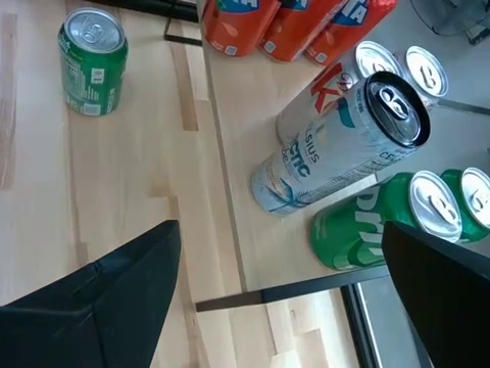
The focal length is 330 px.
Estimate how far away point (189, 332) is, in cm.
38.5
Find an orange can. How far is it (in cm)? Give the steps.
Location: (235, 18)
Opposite edges: (204, 28), (265, 28)
Size in pixels = 265 - 204 = 61 px
True size ≈ 6.1 cm
Distance from the camera = focal length · true size / size in pixels = 330 · 6.1 / 61 = 33.0 cm
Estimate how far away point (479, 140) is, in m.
2.460
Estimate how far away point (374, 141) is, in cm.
19.6
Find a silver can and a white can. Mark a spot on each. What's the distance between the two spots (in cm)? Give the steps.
Silver can: at (369, 59), depth ≈ 26.9 cm
White can: at (423, 71), depth ≈ 30.2 cm
Offset across the image ≈ 6.1 cm
Depth offset = 30.2 - 26.9 = 3.3 cm
Straight-line distance = √(offset across the image² + depth offset²) = √(6.1² + 3.3²) = 6.9 cm
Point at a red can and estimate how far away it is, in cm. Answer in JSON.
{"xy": [348, 32], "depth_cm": 36.9}
